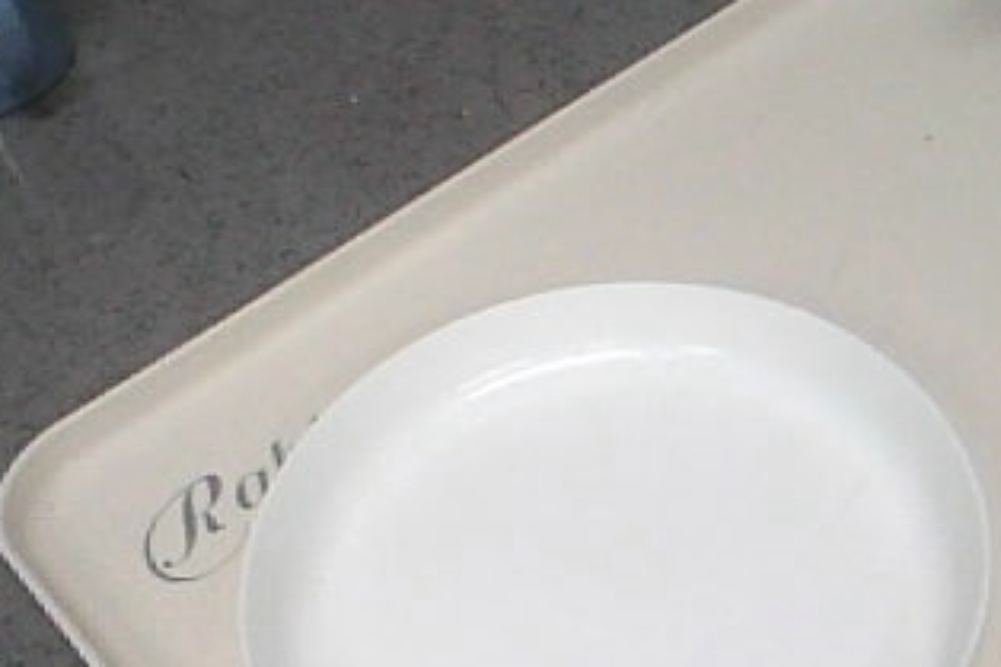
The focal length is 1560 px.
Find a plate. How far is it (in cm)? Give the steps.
Pixel: (616, 537)
Edges: (243, 587), (986, 587)
Apparent size = 986 − 243 = 743 px
True size ≈ 18.2 cm
Depth = focal length × true size / apparent size = 1560 × 18.2 / 743 = 38.2 cm
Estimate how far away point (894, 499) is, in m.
0.396
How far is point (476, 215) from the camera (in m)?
0.498
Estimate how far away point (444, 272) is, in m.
0.483
